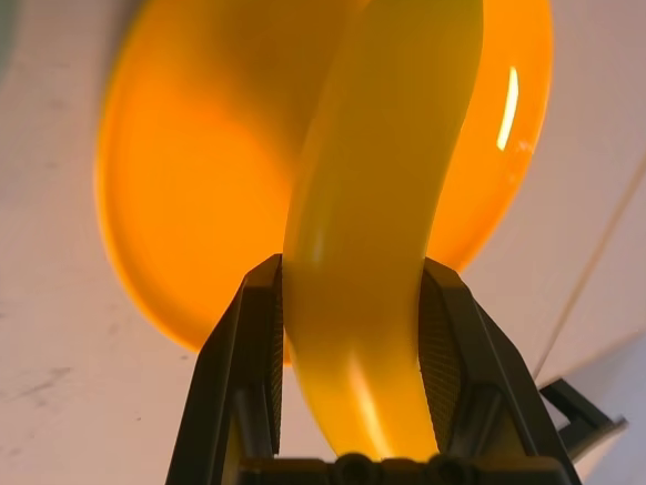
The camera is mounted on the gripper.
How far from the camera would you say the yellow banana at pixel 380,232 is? about 9.8cm
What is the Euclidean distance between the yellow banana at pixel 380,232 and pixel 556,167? about 23.0cm
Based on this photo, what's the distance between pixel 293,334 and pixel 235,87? about 9.0cm
